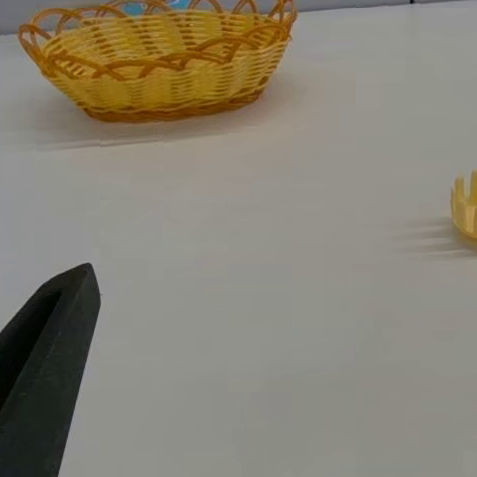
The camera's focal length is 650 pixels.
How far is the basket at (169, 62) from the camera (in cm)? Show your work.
Real size ≈ 15.8 cm
Edge pixels: (43, 73), (289, 37)
Size in pixels = sqrt((289 - 43)^2 + (73 - 37)^2) = 249 px
Depth = focal length * real size / size in pixels = 650 * 15.8 / 249 = 41.2 cm
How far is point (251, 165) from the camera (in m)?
0.370
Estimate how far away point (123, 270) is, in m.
0.302
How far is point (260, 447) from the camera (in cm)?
21.8
